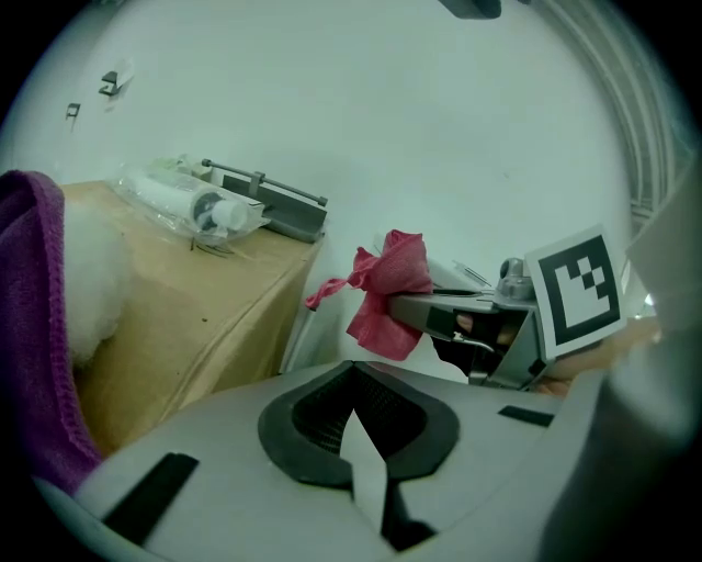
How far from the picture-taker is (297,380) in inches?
3.09

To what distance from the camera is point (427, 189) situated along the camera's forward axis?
358 millimetres

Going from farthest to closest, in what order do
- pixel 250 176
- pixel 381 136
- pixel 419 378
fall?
pixel 381 136 → pixel 250 176 → pixel 419 378

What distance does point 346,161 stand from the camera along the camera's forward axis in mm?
332

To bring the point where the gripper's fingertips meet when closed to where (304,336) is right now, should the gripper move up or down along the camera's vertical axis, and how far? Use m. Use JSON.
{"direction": "down", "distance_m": 0.127}

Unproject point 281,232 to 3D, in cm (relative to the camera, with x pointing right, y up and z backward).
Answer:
(-13.5, 9.2, -29.7)

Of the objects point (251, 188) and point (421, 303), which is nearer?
point (421, 303)

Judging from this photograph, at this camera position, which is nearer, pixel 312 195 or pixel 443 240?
pixel 312 195

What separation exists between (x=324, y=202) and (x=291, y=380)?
1.011ft

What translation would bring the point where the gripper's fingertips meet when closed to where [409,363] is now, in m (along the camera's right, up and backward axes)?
(0.105, -0.110, -0.183)

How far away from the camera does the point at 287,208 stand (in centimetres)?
35.8

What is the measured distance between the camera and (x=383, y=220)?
0.386 metres

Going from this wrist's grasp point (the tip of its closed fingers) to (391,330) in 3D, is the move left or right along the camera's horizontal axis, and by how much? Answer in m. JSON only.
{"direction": "right", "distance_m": 0.033}

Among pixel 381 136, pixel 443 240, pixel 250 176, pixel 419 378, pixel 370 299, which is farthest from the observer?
pixel 443 240

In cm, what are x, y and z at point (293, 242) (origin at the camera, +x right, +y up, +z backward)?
(-10.8, 7.1, -29.4)

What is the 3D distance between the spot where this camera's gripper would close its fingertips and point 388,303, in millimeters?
71

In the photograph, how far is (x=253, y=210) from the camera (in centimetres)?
24.4

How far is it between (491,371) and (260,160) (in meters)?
0.532

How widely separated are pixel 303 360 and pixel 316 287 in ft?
0.951

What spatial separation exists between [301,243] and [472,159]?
0.486m

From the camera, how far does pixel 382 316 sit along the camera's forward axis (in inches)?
6.82

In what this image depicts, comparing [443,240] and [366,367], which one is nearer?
[366,367]

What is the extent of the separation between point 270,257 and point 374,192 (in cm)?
28.4

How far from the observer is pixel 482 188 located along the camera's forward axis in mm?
353

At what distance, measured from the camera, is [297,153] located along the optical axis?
0.317 m

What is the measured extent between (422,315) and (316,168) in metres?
0.379

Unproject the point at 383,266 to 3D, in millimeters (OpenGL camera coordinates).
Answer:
(29, 13, -152)
